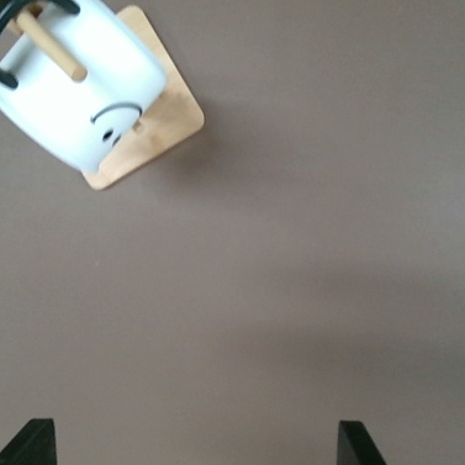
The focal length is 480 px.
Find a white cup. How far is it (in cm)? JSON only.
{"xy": [77, 119], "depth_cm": 29.7}
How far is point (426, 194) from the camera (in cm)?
57.4
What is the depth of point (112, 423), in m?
0.62
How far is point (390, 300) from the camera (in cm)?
59.0
